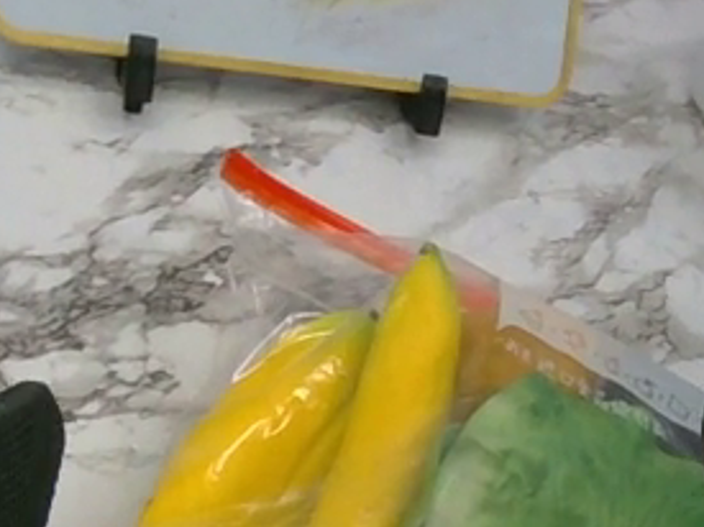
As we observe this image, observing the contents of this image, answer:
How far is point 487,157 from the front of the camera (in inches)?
23.49

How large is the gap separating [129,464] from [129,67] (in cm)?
19.0

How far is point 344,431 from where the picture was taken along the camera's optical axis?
1.248 ft

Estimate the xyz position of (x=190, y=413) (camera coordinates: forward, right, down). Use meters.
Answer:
(0.459, -0.065, 0.061)

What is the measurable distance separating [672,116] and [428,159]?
175 mm

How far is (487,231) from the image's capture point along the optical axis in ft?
1.85

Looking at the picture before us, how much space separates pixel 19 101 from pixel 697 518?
1.173 feet

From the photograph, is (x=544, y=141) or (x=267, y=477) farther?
(x=544, y=141)

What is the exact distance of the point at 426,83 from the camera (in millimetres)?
564

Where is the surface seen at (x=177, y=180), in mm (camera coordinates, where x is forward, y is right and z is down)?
(530, -81, -39)

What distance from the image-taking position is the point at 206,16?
0.54m

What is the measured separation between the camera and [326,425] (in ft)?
1.25

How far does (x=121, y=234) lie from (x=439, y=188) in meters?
0.17

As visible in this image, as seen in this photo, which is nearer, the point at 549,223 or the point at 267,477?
the point at 267,477

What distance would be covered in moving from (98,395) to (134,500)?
0.155 ft

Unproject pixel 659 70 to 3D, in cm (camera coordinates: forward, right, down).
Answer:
(68.6, 19.4, -12.2)

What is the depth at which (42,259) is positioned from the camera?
1.590 feet

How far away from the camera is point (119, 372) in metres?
0.46

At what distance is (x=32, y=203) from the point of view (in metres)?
0.50

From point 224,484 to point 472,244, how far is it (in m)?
0.23
